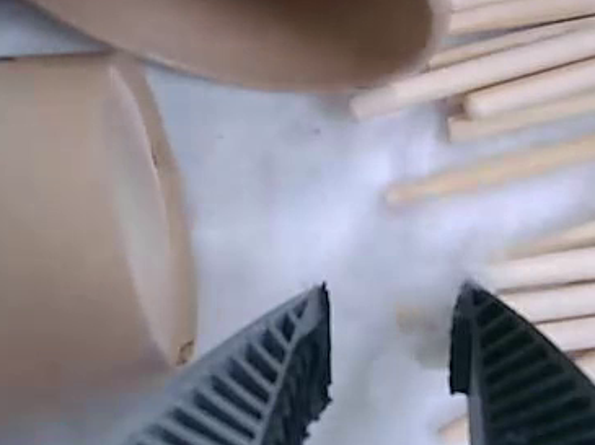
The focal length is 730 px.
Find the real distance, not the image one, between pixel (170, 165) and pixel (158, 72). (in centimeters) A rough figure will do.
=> ~2 centimeters.
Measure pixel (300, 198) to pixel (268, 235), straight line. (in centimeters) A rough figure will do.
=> ~1 centimeter.
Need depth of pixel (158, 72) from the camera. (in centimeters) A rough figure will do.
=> ~16 centimeters.
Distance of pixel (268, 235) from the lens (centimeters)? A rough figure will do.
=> ~15 centimeters.
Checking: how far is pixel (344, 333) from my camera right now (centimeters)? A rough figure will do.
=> ~15 centimeters.
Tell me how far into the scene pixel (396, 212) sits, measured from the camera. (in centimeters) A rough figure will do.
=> ~15 centimeters.
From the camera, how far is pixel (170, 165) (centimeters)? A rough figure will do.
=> ~15 centimeters.
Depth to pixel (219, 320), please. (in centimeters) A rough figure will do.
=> ~15 centimeters.
